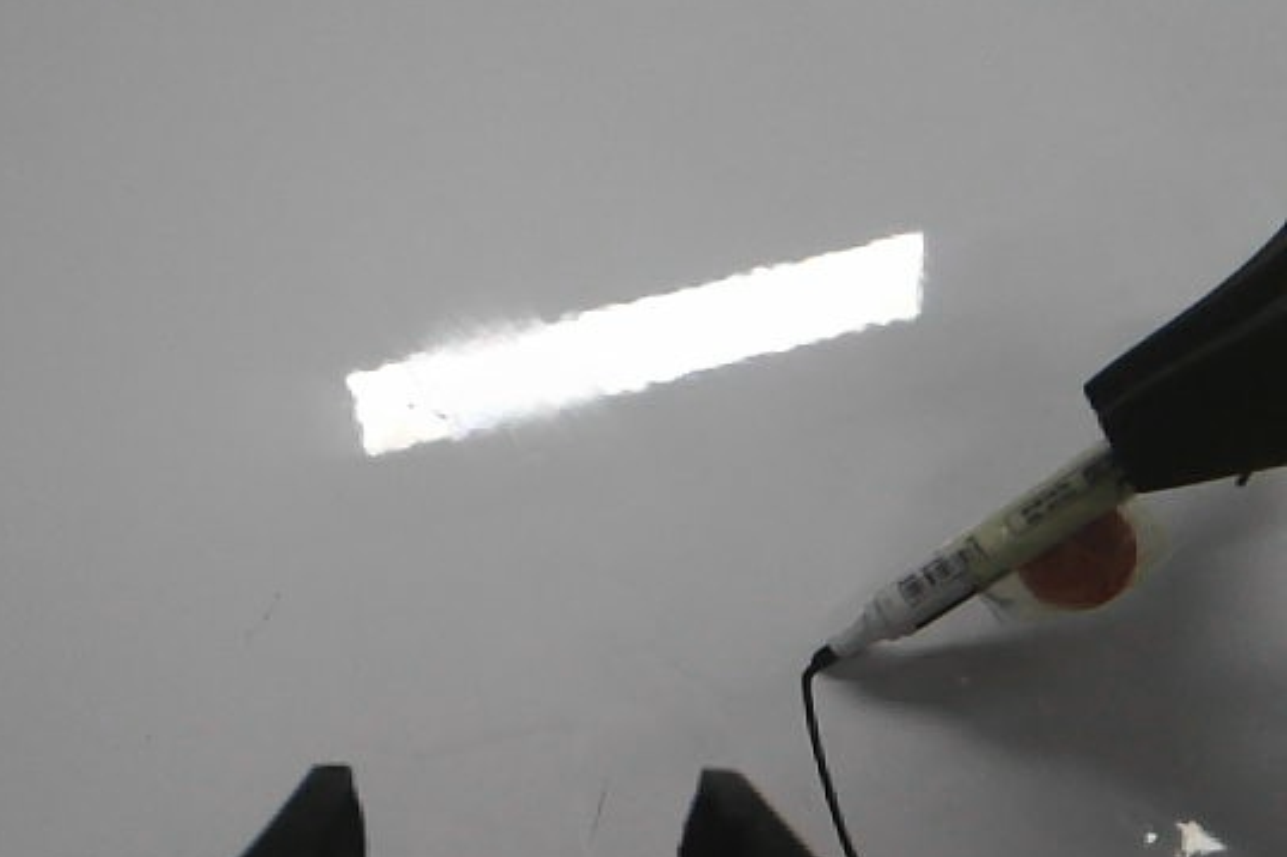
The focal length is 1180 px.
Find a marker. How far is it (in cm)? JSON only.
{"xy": [1087, 489], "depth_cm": 27.8}
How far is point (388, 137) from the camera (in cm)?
38.4
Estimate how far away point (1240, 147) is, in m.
0.404
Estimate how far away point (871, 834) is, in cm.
31.0
